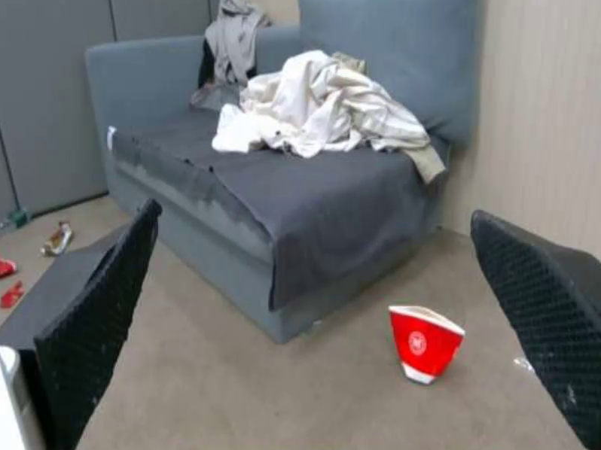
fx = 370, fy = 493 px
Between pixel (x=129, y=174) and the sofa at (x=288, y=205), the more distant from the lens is pixel (x=129, y=174).
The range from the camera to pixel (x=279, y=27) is 1.530 m.
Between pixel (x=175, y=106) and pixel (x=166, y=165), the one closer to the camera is pixel (x=166, y=165).
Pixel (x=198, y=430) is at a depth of 0.703 m.
